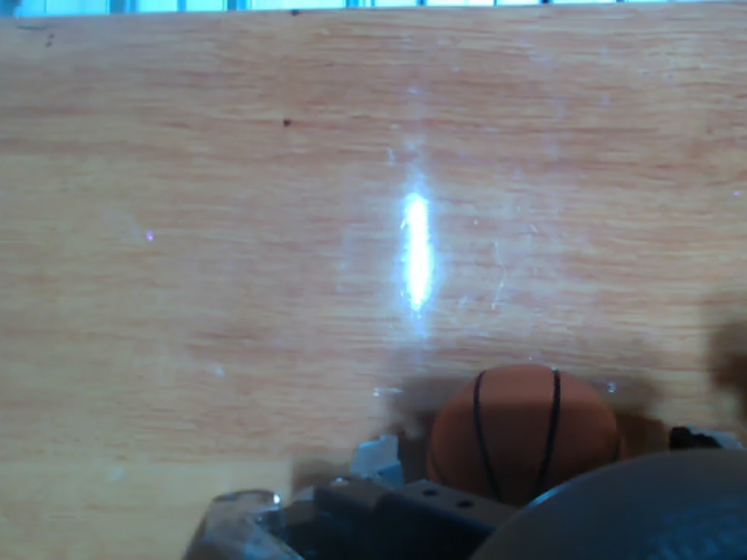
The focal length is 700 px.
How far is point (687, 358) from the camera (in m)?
0.250
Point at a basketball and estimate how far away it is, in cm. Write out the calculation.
Location: (525, 427)
Edges: (429, 472), (597, 394)
Size in the image = sqrt((597 - 429)^2 + (472 - 394)^2) = 185 px
Real size ≈ 5.5 cm
Depth = focal length * real size / size in the image = 700 * 5.5 / 185 = 20.8 cm
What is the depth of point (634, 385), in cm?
25.0
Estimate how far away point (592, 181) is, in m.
0.255
